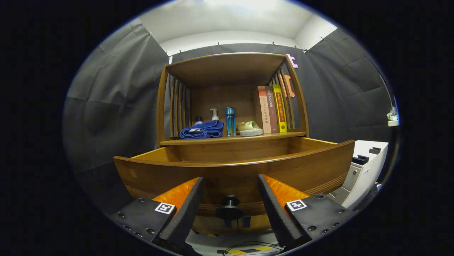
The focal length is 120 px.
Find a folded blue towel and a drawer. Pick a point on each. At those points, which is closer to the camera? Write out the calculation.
Folded blue towel: at (201, 130), depth ~ 49.7 cm
Drawer: at (234, 167), depth ~ 14.8 cm
Depths: 14.8 < 49.7
Closer to the camera: drawer
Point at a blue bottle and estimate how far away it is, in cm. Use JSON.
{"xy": [230, 121], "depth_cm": 69.9}
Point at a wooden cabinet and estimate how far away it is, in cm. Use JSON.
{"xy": [232, 107], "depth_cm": 74.5}
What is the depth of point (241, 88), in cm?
74.4
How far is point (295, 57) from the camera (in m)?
1.082
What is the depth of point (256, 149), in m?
0.465
